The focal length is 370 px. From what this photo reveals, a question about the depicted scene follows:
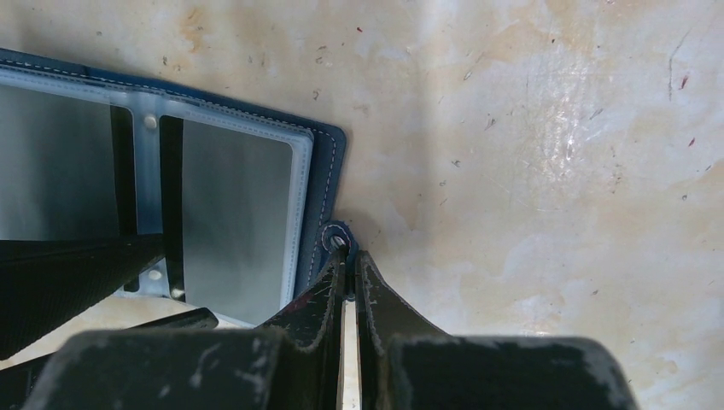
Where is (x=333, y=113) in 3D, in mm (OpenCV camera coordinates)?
(-10, -34, 132)

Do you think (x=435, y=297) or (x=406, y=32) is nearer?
(x=406, y=32)

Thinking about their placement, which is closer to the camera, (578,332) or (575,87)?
(575,87)

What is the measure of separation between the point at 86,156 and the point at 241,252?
71 mm

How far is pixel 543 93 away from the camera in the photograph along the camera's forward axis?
11.6 centimetres

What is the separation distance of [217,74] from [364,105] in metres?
0.06

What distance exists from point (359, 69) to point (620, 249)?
0.11 m

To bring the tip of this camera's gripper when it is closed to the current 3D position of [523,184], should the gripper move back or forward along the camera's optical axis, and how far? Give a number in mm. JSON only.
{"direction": "back", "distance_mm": 22}

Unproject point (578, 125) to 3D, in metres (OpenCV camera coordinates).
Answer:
(0.069, -0.026, 0.117)

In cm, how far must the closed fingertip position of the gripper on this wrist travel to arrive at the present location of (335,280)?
4.2

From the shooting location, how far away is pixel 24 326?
5.29 inches

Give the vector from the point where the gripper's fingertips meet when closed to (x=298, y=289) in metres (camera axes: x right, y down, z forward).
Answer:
(-0.024, 0.015, 0.010)

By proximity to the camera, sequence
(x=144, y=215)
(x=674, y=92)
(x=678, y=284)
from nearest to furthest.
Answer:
(x=674, y=92), (x=678, y=284), (x=144, y=215)

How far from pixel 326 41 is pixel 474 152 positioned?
0.06 m

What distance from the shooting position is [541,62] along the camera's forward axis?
0.370ft

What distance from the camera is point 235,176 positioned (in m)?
0.14

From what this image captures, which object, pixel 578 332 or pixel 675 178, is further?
pixel 578 332

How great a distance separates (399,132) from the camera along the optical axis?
0.13m

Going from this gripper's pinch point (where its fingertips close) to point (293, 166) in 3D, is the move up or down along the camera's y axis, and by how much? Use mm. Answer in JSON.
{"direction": "up", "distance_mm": 36}

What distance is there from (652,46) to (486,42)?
1.83 inches

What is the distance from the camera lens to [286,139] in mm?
134

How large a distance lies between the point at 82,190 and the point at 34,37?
6.3 centimetres

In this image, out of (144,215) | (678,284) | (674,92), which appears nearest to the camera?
(674,92)

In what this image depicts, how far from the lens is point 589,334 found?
14.3cm

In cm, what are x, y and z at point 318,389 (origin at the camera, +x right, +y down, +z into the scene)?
(-0.7, 2.7, 5.4)

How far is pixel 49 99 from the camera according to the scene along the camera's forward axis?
0.14m

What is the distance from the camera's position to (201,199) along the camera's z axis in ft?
0.49
